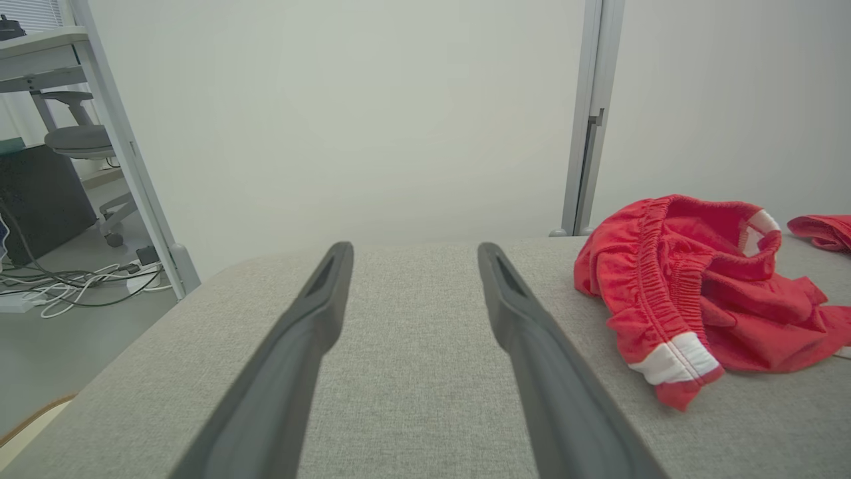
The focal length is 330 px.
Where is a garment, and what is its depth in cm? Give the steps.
Pixel: (675, 261)
Endpoints: (647, 199), (762, 371)
Span in pixels = sqrt((762 - 647)**2 + (371 - 199)**2) = 207 px
Actual span ~ 14.2 cm
Distance = focal length * actual span / span in pixels = 330 * 14.2 / 207 = 22.6 cm
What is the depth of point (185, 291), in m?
0.935
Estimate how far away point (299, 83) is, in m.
0.651
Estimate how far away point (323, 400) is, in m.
0.241
